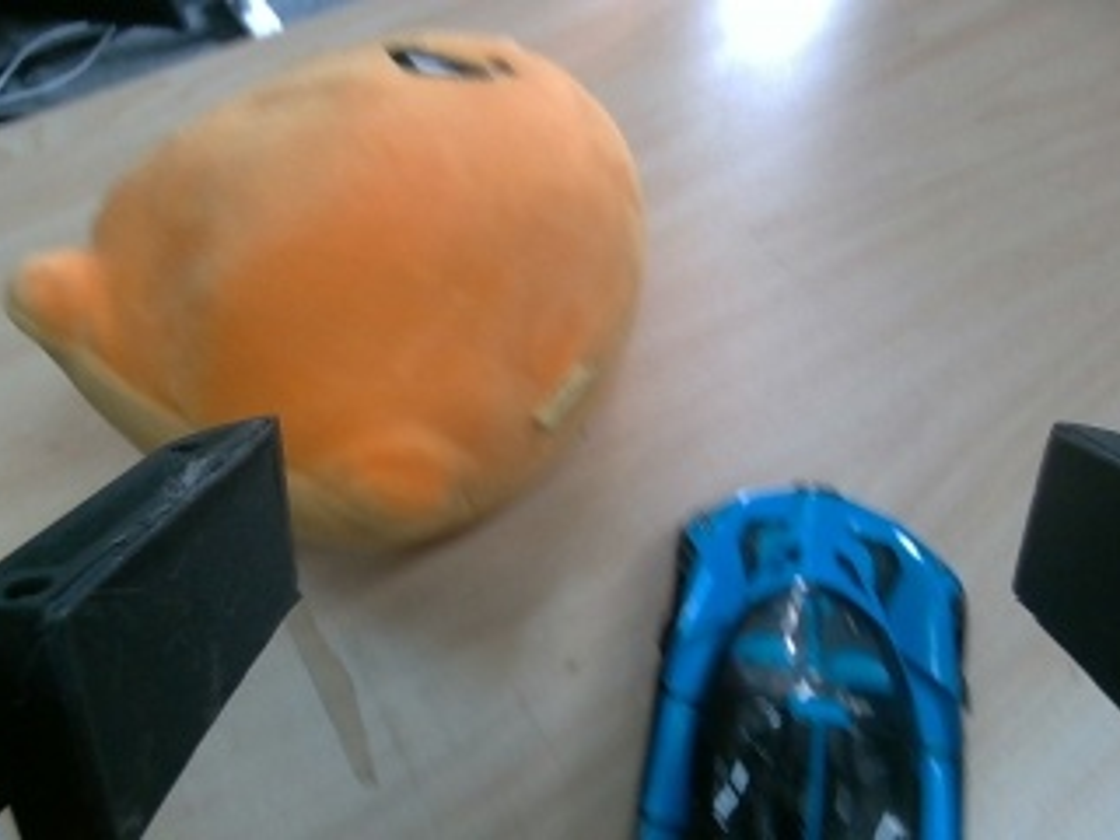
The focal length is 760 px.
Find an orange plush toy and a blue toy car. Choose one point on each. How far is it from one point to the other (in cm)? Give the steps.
Orange plush toy: at (355, 271), depth: about 15.8 cm
Blue toy car: at (813, 687), depth: about 15.3 cm
Difference in the image plane: about 12.7 cm
Depth difference = 15.8 - 15.3 = 0.5 cm
Straight-line distance = sqrt(difference in the image plane^2 + depth difference^2) = sqrt(12.7^2 + 0.5^2) = 12.7 cm
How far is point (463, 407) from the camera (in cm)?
16.7
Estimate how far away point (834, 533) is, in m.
0.179
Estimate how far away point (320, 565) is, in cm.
21.2
